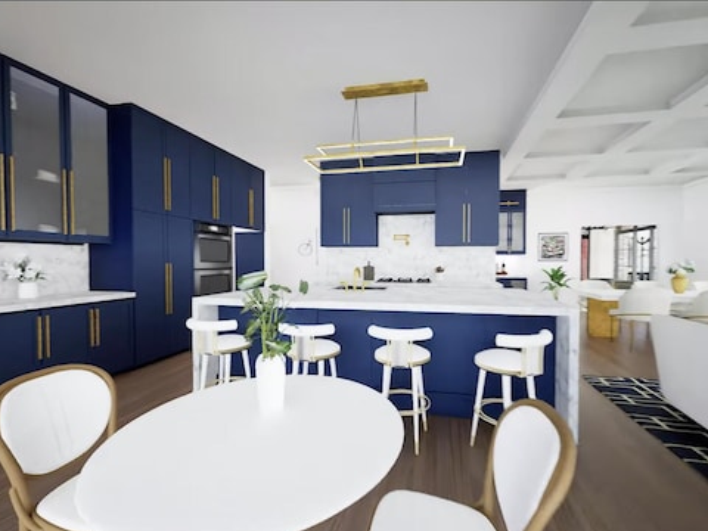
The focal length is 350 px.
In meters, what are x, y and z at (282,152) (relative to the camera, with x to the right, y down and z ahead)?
(-0.92, -1.50, 4.67)

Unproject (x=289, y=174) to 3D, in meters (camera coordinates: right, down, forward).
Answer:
(-1.03, -1.51, 5.85)

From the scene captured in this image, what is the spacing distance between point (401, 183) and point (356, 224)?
0.84 metres

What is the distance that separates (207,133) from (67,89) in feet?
4.06

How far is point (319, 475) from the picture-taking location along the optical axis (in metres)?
0.88

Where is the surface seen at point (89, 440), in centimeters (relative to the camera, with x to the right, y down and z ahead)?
(-100, 67, 139)

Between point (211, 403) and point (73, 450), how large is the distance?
0.54 metres

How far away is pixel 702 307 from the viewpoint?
3.75 metres

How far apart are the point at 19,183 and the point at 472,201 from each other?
441cm

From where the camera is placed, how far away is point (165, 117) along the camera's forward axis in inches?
148

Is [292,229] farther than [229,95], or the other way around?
[292,229]

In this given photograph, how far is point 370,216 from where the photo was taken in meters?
4.71

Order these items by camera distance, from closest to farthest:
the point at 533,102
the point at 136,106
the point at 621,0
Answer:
the point at 621,0 < the point at 533,102 < the point at 136,106

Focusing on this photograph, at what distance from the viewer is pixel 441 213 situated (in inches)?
176

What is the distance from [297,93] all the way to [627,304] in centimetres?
455

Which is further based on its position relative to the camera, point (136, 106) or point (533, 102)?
point (136, 106)

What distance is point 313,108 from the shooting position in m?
3.27

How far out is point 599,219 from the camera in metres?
6.63

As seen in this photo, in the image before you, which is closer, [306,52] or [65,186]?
[306,52]

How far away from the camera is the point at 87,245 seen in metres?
3.73

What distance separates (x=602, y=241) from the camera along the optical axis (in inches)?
287

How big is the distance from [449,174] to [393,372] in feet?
9.39

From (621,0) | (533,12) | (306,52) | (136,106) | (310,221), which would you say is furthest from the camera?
(310,221)
